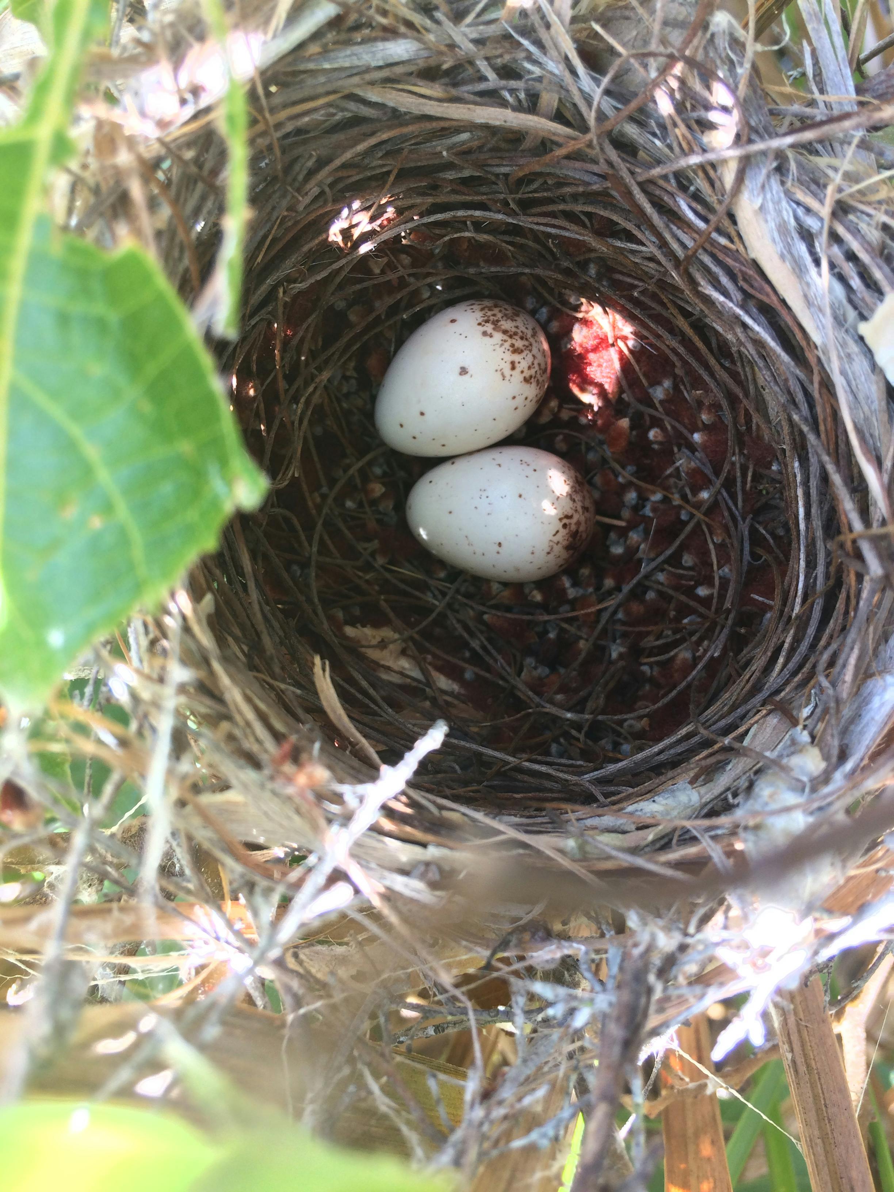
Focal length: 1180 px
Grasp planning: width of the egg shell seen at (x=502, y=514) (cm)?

roughly 1.3 centimeters

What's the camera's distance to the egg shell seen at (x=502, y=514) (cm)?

roughly 11.6 centimeters

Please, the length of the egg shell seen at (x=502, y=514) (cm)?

roughly 1.8 centimeters

